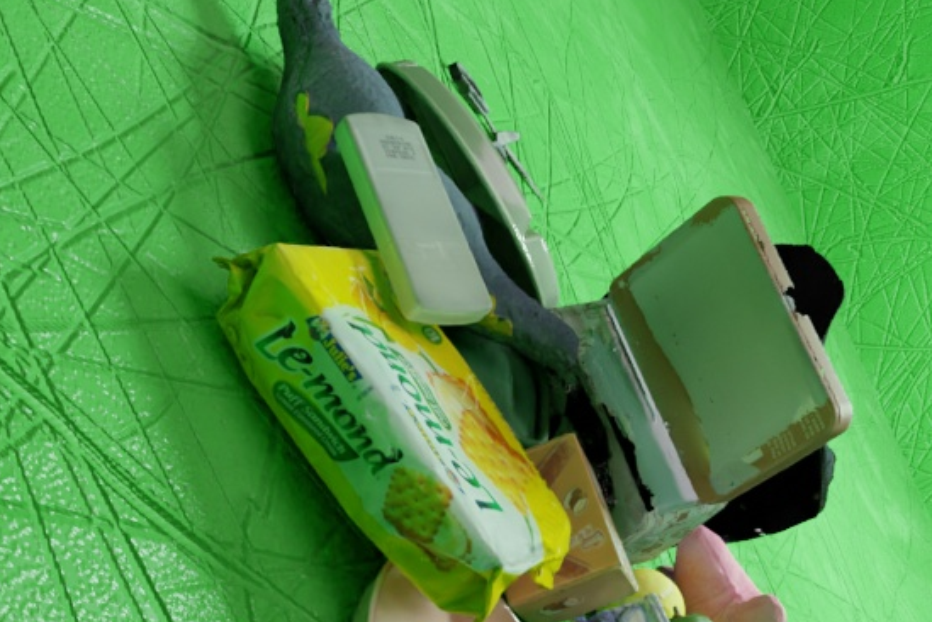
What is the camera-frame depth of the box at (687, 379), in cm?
108.0
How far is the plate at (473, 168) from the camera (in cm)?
115.5
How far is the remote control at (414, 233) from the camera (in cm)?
94.3
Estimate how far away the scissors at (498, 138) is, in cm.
153.2
